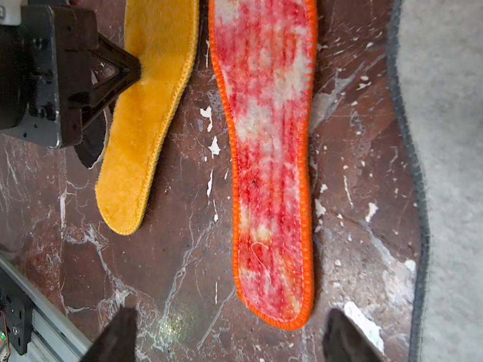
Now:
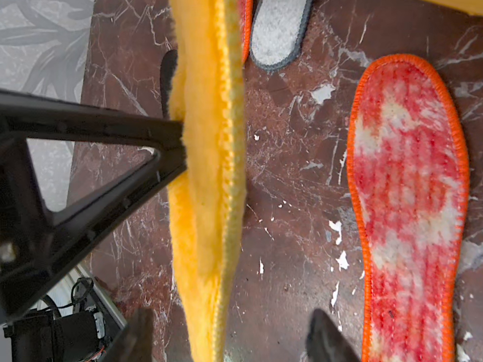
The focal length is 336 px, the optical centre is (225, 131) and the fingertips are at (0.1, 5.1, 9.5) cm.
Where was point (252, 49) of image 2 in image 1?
out of view
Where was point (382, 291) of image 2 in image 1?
[247, 163]
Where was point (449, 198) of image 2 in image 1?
[299, 47]
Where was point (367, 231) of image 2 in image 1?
[231, 106]
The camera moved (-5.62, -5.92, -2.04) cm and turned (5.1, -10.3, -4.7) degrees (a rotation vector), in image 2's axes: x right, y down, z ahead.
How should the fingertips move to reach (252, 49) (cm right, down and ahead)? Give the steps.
Match in image 1: out of view, so can't triangulate
Depth ~ 32.9 cm
Right of the camera ~ 2.7 cm
Down from the camera ~ -7.4 cm
Offset = (right, down, depth) - fingertips = (2.7, -7.4, 32.9) - (0.1, 5.1, 9.5) = (2.6, -12.5, 23.4) cm
Is that point where the fingertips would close? no
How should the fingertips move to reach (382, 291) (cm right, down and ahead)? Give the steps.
Match in image 1: (247, 163)
Lens distortion: small, but non-square pixels can throw off triangulation
Depth ~ 22.4 cm
Right of the camera ~ 10.5 cm
Down from the camera ~ 10.0 cm
Offset = (right, down, depth) - fingertips = (10.5, 10.0, 22.4) - (0.1, 5.1, 9.5) = (10.4, 4.9, 12.9) cm
Is that point where the fingertips would close? no
